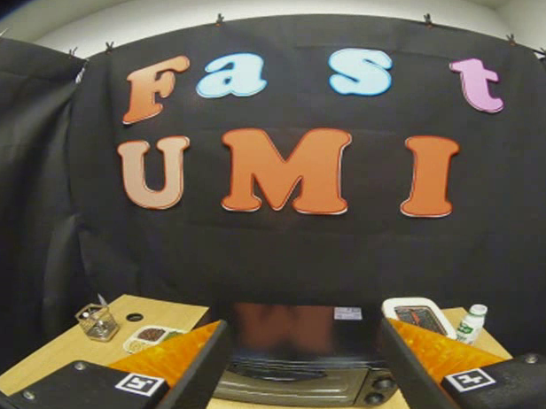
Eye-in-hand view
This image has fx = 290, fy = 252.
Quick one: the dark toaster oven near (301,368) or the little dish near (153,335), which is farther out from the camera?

The little dish

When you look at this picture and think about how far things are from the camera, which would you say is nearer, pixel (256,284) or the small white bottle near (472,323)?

The small white bottle near (472,323)

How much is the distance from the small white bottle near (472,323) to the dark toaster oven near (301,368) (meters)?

0.401 m

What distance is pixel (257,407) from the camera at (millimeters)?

409 mm

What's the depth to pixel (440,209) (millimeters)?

783 mm

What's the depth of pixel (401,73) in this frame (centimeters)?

75.8 cm

